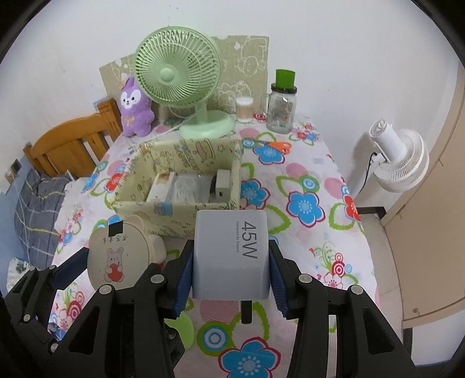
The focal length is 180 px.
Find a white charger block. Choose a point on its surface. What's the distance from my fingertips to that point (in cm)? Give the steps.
Where the fingertips would meet: at (232, 248), depth ≈ 12.9 cm
White charger block: at (231, 261), depth ≈ 9.8 cm
Ahead = object depth − fingertip depth = 9.8 − 12.9 = -3.1 cm
Right of the fingertips ≈ -0.1 cm
Down from the fingertips ≈ -0.1 cm
Total distance = √(ahead² + right² + down²) = √((-3.1)² + (-0.1)² + (-0.1)²) = 3.1 cm
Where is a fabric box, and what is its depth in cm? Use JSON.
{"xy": [189, 155], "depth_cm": 33.8}
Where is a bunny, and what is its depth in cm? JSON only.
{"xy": [113, 271], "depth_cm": 11.8}
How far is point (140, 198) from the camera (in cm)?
31.1
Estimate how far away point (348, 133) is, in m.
0.611
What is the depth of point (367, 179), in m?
0.587
